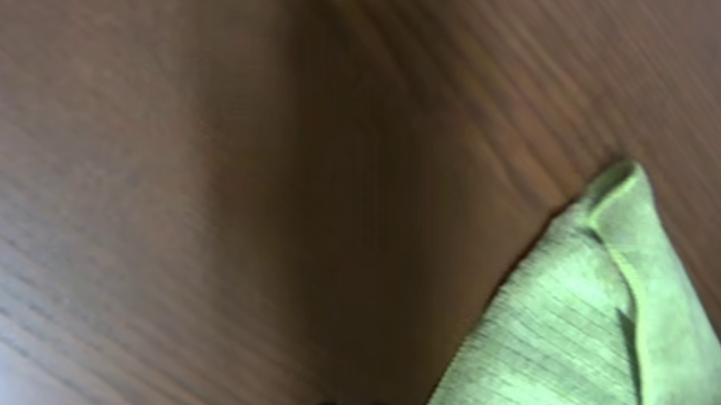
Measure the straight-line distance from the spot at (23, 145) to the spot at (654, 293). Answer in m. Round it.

0.33

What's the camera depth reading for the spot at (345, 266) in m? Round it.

0.25

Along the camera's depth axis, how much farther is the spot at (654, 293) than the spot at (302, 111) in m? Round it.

0.09

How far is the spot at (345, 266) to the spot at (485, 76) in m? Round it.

0.12

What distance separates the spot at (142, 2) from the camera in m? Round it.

0.21

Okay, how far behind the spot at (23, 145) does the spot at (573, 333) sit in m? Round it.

0.11

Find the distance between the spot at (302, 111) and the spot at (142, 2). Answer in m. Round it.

0.07

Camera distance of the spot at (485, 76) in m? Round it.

0.28

